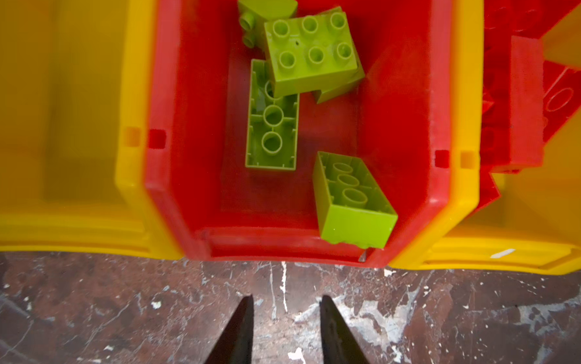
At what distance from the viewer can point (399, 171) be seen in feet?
0.360

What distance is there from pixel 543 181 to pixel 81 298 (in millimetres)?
326

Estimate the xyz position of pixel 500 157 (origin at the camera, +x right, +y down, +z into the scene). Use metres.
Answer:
(0.111, -0.012, 0.118)

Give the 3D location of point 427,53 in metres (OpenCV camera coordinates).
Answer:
(0.058, -0.050, 0.094)

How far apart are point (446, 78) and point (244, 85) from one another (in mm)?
122

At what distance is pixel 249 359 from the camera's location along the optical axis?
8.7cm

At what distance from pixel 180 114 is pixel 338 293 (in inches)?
5.98

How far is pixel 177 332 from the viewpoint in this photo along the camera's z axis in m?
0.154

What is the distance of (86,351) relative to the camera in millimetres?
149

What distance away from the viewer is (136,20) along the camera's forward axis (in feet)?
0.271

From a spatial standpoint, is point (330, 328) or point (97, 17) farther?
point (97, 17)

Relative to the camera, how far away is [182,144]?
0.299 feet

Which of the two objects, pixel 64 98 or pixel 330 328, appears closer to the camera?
pixel 330 328

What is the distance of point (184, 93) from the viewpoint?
3.56 inches

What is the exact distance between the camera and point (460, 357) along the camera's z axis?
170mm

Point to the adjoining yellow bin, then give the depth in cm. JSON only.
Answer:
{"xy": [465, 91], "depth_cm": 9.1}

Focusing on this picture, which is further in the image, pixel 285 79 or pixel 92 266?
pixel 92 266

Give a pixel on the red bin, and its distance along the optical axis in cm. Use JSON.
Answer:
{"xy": [164, 91], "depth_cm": 8.2}

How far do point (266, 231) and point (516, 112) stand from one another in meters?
0.142
